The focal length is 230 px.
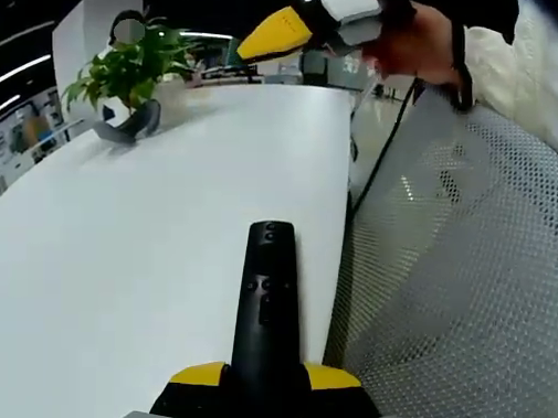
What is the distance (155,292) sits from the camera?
0.151m

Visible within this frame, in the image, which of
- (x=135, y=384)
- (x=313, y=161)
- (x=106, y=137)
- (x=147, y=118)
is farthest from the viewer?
(x=147, y=118)

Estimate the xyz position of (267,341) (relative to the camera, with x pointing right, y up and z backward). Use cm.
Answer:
(-0.5, -6.5, -10.1)

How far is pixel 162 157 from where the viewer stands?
362 millimetres

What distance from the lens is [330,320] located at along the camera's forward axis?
13.7 centimetres

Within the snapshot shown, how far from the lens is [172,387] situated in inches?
2.45

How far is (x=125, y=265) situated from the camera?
171mm

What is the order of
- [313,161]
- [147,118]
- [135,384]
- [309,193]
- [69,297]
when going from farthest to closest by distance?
[147,118]
[313,161]
[309,193]
[69,297]
[135,384]

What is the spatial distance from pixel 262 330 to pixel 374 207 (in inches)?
6.25

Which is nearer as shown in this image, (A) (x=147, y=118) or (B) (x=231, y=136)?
(B) (x=231, y=136)

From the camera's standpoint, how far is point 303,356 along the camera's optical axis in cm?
11.3

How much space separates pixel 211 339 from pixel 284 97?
0.844m

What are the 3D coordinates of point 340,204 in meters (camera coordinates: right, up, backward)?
(0.065, 0.006, -0.241)

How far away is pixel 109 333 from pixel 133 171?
0.932 ft

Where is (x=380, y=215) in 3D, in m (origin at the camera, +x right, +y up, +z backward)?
(0.092, -0.004, -0.198)

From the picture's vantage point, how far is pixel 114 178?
31.5cm

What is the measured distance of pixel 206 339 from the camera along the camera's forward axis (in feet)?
0.410

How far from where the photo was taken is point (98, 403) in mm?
74

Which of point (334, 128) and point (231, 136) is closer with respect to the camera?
point (231, 136)

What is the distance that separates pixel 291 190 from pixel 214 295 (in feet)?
0.492

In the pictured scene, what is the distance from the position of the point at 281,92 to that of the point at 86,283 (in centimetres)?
99.3

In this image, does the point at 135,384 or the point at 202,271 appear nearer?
the point at 135,384

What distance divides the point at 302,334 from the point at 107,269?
0.583 ft
